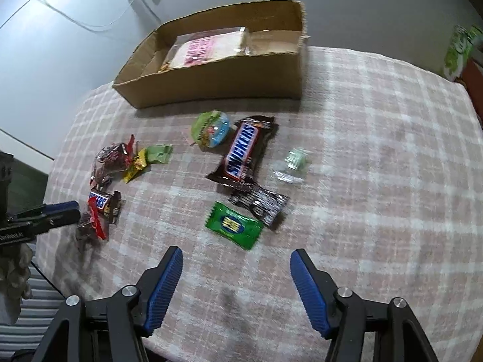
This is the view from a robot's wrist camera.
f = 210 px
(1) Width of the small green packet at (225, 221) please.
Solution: 2.2 cm
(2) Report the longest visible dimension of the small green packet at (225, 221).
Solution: 4.8 cm
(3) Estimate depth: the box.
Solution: 16.9 cm
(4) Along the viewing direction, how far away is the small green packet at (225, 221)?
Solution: 17.6 cm
